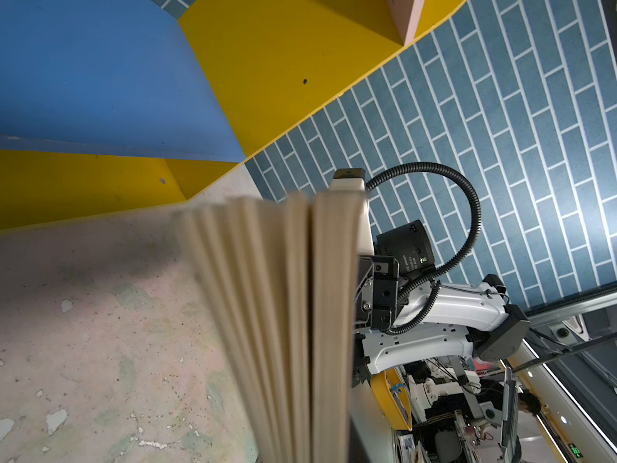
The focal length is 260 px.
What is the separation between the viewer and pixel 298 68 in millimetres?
369

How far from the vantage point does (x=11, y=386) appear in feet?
0.654

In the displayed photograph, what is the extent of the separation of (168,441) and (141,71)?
36.8cm

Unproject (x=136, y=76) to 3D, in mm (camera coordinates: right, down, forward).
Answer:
(-167, -140, 268)

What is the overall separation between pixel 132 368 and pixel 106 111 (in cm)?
24.0

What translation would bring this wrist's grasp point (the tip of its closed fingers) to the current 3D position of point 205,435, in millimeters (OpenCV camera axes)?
(-131, 183, 223)

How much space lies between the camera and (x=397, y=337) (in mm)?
475

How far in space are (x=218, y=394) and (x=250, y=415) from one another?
363 mm

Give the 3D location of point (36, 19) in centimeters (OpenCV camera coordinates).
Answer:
(-19.2, -13.9, 20.0)

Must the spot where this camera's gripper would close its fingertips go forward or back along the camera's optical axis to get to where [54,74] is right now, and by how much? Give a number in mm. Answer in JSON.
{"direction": "forward", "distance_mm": 103}

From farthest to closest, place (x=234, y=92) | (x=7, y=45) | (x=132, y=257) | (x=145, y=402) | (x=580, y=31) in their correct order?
1. (x=580, y=31)
2. (x=234, y=92)
3. (x=132, y=257)
4. (x=145, y=402)
5. (x=7, y=45)

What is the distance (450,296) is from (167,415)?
0.398 metres

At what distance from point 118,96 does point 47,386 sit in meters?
0.240

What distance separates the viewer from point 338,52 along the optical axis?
0.353 metres

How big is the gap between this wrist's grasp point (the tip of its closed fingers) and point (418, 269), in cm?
25.1

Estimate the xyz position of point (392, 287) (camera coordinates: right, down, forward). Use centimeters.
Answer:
(7.6, 4.8, 22.9)

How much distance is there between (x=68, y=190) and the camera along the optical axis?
297 millimetres

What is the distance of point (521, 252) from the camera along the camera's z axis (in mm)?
690

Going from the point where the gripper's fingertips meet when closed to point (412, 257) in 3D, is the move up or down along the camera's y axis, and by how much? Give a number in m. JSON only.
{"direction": "up", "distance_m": 0.028}

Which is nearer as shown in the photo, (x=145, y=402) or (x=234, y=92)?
(x=145, y=402)

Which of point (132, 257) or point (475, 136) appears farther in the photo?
point (475, 136)

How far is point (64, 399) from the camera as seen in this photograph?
0.221 m

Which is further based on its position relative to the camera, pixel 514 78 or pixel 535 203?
pixel 535 203

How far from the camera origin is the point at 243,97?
0.396 m

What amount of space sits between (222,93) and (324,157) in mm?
391

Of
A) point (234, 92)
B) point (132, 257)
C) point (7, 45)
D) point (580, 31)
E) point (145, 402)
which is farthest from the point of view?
point (580, 31)

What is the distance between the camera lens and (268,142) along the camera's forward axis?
403mm
